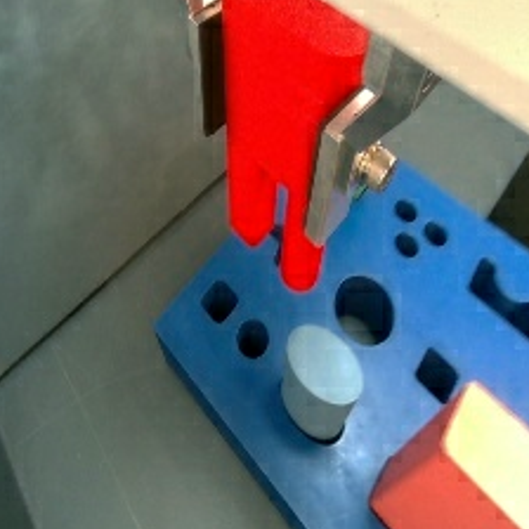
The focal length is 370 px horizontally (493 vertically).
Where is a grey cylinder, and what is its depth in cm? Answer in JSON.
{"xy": [322, 381], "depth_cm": 19.3}
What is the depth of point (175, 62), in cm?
35.5
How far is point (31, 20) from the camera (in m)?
0.29
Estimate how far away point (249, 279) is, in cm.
28.0
